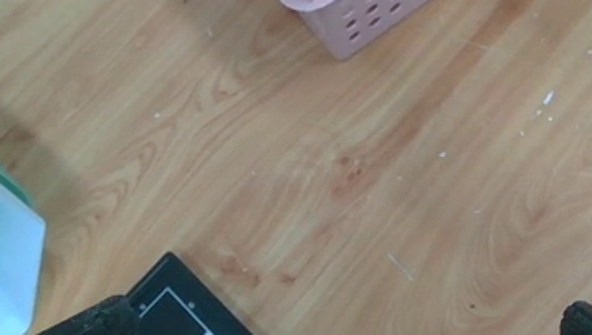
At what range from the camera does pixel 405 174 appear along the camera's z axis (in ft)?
1.370

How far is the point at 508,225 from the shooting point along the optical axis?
1.293 ft

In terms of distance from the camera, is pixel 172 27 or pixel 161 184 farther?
pixel 172 27

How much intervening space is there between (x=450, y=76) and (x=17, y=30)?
0.982ft

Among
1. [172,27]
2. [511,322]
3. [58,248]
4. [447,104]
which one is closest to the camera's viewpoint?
[511,322]

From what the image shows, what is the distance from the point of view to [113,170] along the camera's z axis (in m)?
0.463

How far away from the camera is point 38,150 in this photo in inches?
18.90

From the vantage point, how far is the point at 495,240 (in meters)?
0.393

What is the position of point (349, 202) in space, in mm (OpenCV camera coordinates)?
(32, 21, 420)

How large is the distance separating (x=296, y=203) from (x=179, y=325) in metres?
0.098

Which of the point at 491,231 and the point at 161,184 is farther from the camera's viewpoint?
the point at 161,184

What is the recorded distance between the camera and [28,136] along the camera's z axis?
19.11 inches

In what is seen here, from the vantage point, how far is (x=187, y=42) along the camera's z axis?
48.0cm

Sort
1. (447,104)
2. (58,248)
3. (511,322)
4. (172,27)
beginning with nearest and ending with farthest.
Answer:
(511,322)
(447,104)
(58,248)
(172,27)

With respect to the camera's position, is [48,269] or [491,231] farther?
[48,269]

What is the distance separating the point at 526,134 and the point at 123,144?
0.250 metres

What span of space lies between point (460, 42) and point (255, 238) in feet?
0.565

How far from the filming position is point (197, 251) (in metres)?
0.433

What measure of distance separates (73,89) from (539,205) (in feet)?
1.010

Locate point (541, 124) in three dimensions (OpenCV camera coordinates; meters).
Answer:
(0.143, -0.025, 0.408)

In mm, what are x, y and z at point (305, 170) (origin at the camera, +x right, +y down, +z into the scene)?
(6, 3, 433)

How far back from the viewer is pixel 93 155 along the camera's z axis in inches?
18.49

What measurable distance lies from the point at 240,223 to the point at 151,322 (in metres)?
0.078
